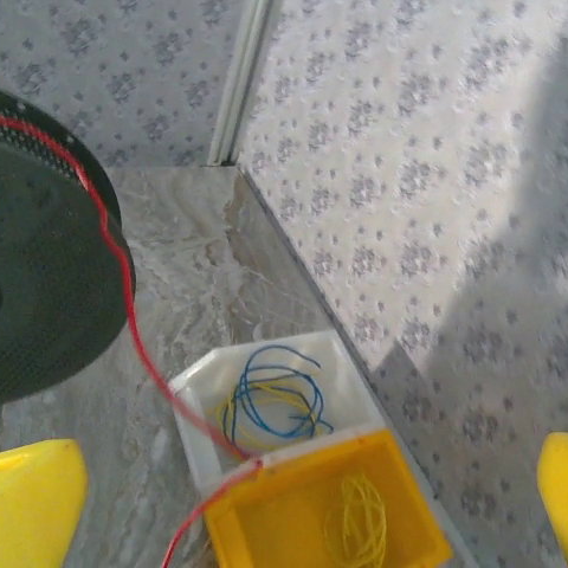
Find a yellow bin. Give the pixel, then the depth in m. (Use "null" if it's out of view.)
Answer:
<230, 527>, 0.379 metres
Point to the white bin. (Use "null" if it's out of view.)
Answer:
<187, 428>
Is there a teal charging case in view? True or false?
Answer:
False
